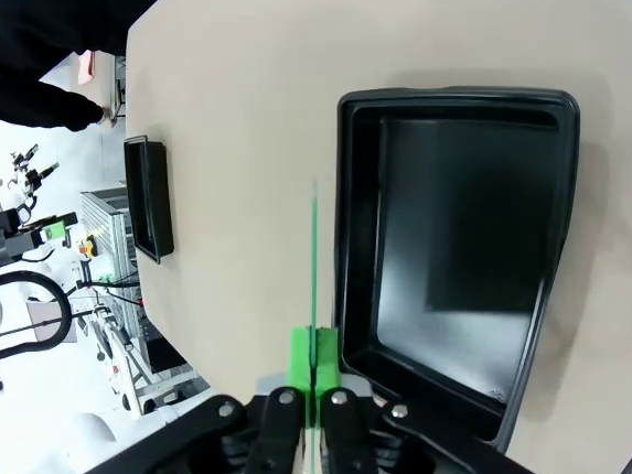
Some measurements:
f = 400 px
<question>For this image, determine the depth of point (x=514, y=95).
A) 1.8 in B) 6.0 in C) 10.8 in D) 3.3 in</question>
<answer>B)</answer>
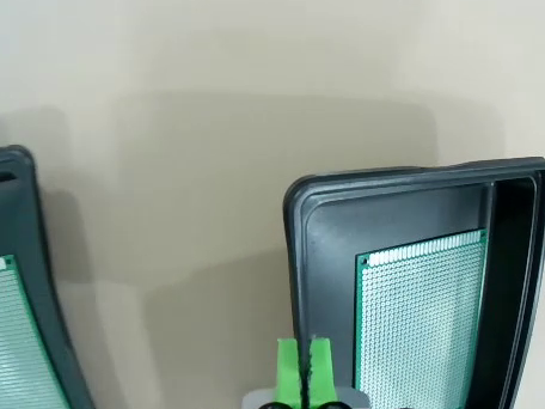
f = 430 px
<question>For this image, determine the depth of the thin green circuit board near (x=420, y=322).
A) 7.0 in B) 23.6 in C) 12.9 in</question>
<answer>A)</answer>
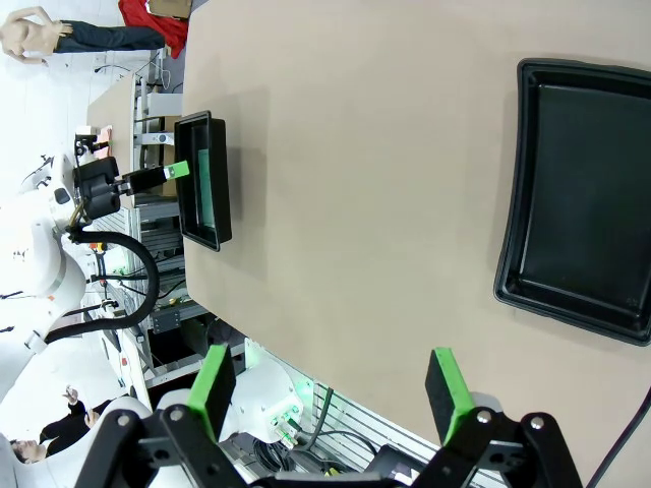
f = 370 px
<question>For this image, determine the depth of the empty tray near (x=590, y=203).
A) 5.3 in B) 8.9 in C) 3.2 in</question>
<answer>B)</answer>
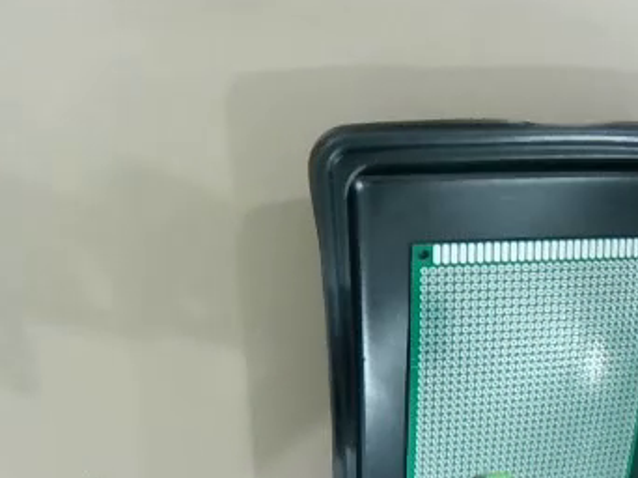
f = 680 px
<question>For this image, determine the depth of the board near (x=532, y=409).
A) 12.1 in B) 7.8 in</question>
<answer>B)</answer>
